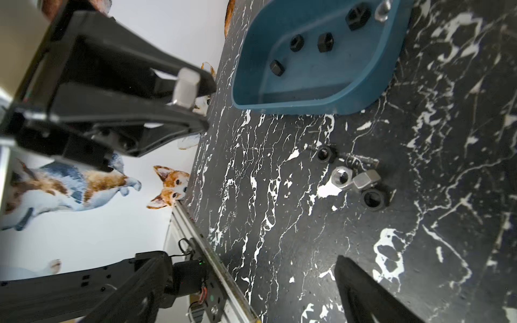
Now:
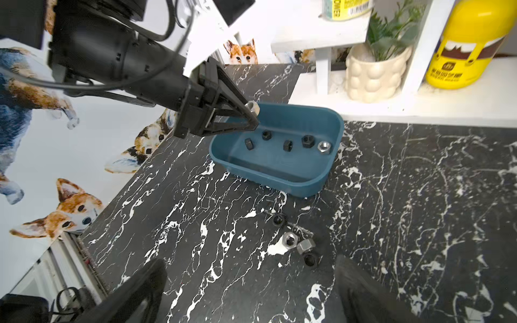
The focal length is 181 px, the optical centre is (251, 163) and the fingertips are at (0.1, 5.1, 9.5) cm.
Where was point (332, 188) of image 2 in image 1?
[410, 76]
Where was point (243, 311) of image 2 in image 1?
[300, 257]
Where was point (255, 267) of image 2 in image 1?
[306, 213]
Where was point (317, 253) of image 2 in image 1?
[386, 188]
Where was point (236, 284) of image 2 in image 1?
[290, 231]
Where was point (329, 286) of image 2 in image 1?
[410, 231]
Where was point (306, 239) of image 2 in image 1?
[365, 172]
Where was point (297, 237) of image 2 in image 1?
[352, 171]
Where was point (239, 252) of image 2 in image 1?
[288, 199]
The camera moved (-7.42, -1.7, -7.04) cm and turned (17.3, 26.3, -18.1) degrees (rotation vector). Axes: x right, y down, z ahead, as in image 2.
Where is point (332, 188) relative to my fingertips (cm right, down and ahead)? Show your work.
Match in image 1: (410, 76)
Lens distortion: small
With the camera's turn undone = (410, 76) rotated by (-17.3, -26.3, 18.1) degrees = (302, 176)
Disparity in x = 302 - 332 = -30 px
Pixels from centre = 302 - 251 = 51 px
Depth = (focal length * move right - pixels from centre * move ahead) / disparity = (181 * (-7.42) - 51 * (-7.04)) / (-30) = (-1343.02 - (-359.04)) / (-30) = -983.98 / (-30) = 32.8 cm
Right of the camera ~ 14.8 cm
Down from the camera ~ 4.1 cm
From the fingertips = (right, down, depth) - fingertips = (14.8, 4.1, 32.8) - (0.1, 5.1, 9.5) = (14.7, -1.0, 23.3) cm
Between the fingers? no
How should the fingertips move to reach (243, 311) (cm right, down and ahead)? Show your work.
Match in image 1: (300, 257)
Lens distortion: small
With the camera's turn undone = (300, 257) rotated by (-17.3, -26.3, 18.1) degrees = (166, 346)
Disparity in x = 166 - 243 = -77 px
Pixels from centre = 166 - 251 = -85 px
Depth = (focal length * move right - pixels from centre * move ahead) / disparity = (181 * (-7.42) - (-85) * (-7.04)) / (-77) = (-1343.02 - 598.4) / (-77) = -1941.42 / (-77) = 25.2 cm
Right of the camera ~ -1.0 cm
Down from the camera ~ 19.2 cm
From the fingertips = (right, down, depth) - fingertips = (-1.0, 19.2, 25.2) - (0.1, 5.1, 9.5) = (-1.1, 14.1, 15.7) cm
Between the fingers? no
